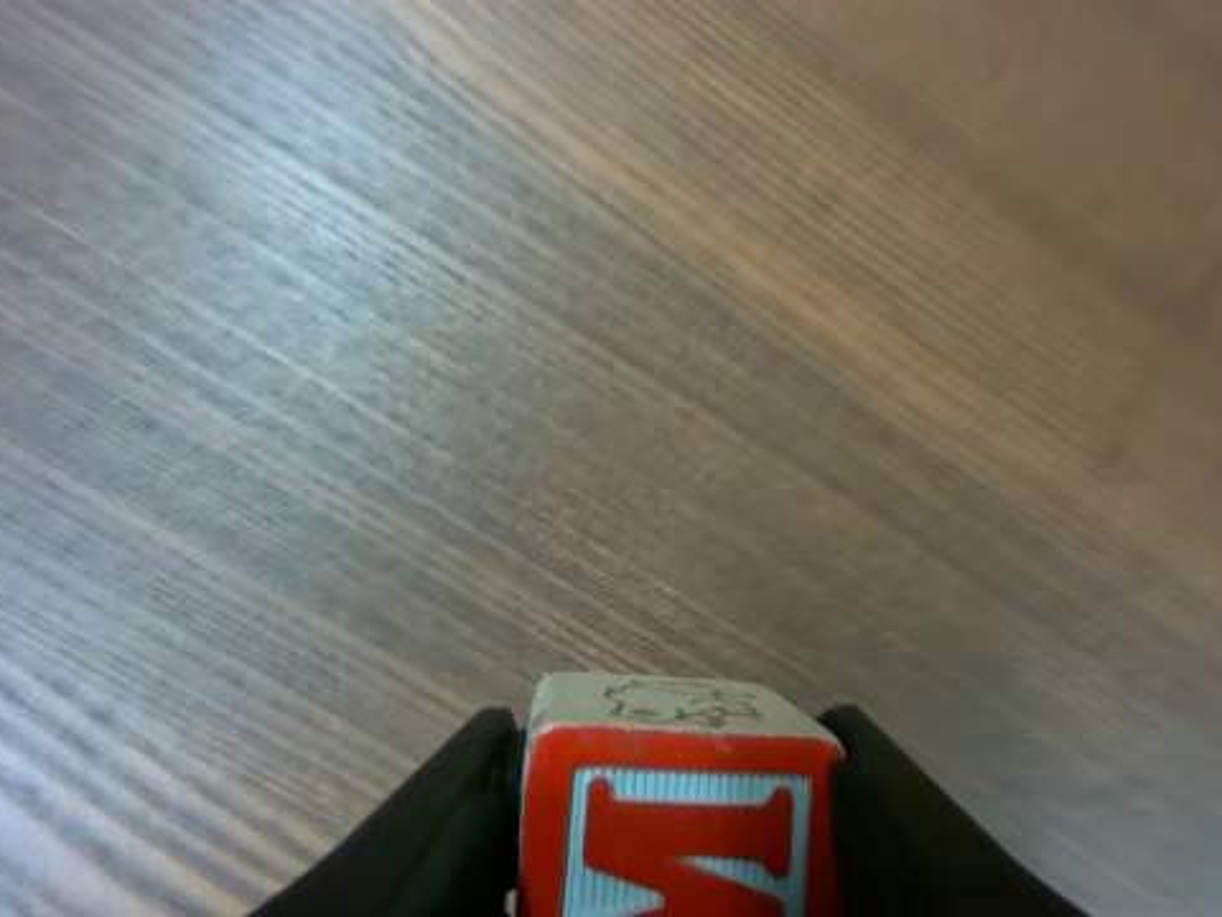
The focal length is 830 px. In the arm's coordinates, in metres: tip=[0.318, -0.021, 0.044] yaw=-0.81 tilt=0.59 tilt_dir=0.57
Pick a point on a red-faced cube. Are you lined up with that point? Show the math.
Red-faced cube: pixel (678, 826)
Where the gripper would land: (669, 751)
Gap right in the picture: about -0.001 m
Gap up in the picture: about -0.002 m
Picture right, in the arm's axes = (cos(yaw), sin(yaw)) = (cos(-0.81), sin(-0.81)) = (0.689, -0.724)
Picture up, in the arm's axes = (-sin(yaw), cos(yaw)) = (0.724, 0.689)
Move = gap right * picture right + gap up * picture up = -0.001 * (0.689, -0.724) + (-0.002) * (0.724, 0.689) = (-0.002, -0.001) m
Target = tip + move = (0.318, -0.021) + (-0.002, -0.001) = (0.316, -0.022) m
Distance to move = sqrt((-0.002)^2 + (-0.001)^2) = 0.002 m
Lined up (within 0.02 m)? 0.002 < 0.02, so yes
